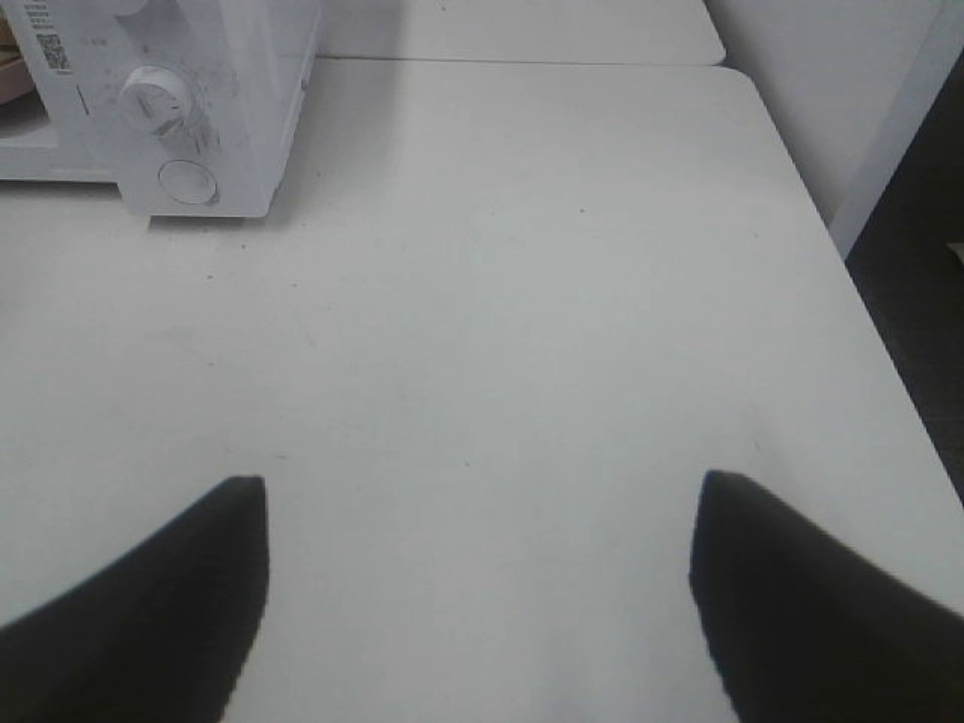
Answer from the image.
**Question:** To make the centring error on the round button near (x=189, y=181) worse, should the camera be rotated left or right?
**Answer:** right

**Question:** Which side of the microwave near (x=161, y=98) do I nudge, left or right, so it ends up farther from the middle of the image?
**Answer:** right

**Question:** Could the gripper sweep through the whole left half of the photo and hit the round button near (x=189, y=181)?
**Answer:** yes

